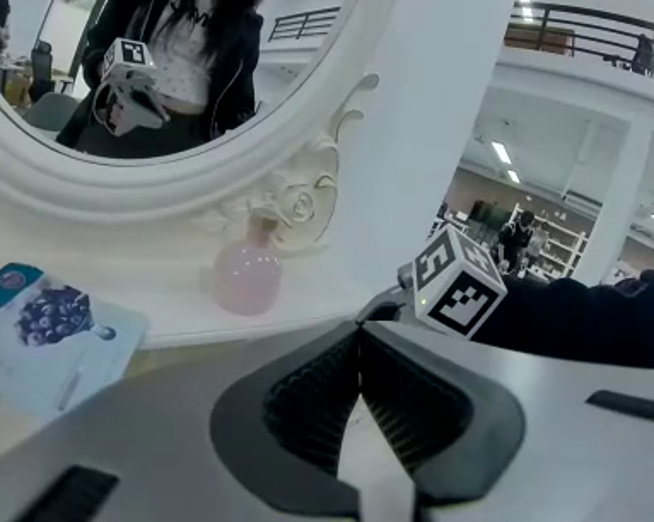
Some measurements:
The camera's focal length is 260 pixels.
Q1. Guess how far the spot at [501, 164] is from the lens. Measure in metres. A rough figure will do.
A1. 3.43

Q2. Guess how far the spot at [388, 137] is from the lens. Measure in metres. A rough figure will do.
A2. 0.42

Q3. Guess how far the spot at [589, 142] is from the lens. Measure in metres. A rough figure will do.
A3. 1.85

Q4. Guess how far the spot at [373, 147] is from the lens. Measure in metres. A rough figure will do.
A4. 0.41

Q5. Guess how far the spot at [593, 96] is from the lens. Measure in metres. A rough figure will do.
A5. 1.27

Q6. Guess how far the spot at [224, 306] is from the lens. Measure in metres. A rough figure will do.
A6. 0.27

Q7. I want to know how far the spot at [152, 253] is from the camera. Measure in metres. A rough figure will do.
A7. 0.27

